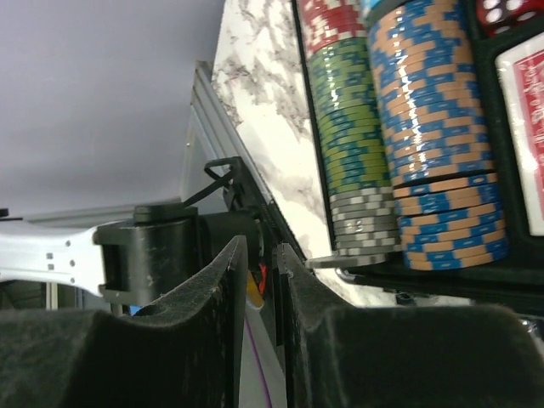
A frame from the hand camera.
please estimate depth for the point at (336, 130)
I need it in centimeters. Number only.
16.5

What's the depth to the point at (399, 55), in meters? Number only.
0.127

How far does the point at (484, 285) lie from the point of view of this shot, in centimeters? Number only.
11.8

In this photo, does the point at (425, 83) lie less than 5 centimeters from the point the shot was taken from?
No

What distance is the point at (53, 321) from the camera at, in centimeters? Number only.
3.3

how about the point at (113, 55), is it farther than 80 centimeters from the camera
No

